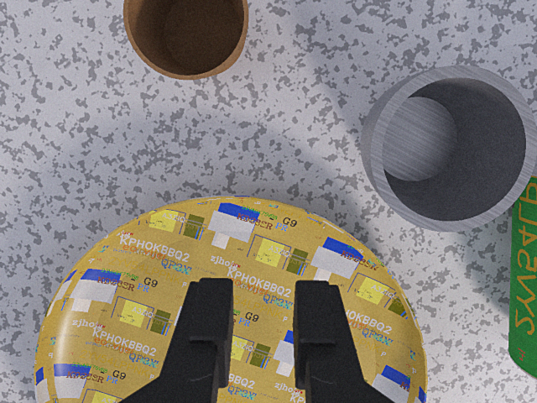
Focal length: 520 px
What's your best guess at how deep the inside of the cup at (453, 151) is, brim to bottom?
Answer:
Roughly 0.060 metres
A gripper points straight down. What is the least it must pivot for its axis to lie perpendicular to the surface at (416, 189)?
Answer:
Roughly 74 deg
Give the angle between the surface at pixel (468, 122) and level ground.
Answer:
Roughly 75 deg
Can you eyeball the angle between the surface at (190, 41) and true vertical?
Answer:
Roughly 90 deg
